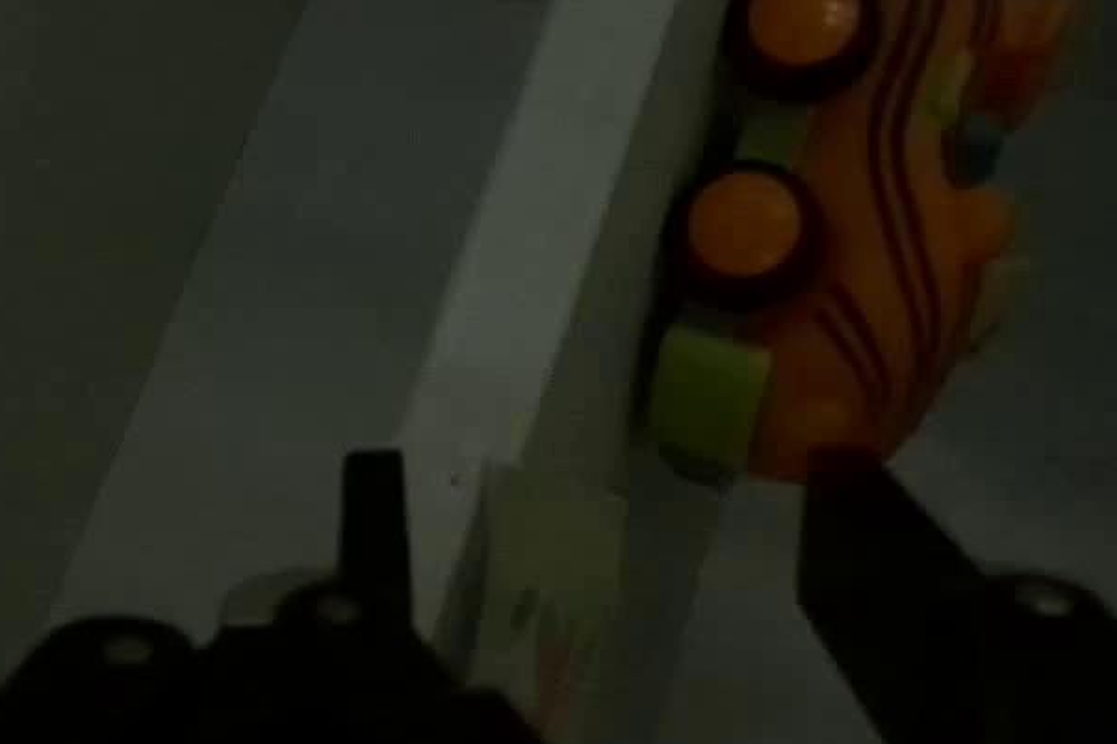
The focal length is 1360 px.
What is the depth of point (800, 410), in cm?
26.3
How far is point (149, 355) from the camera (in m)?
0.658
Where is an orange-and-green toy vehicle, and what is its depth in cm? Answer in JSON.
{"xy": [845, 269], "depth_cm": 26.3}
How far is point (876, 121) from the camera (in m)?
0.268
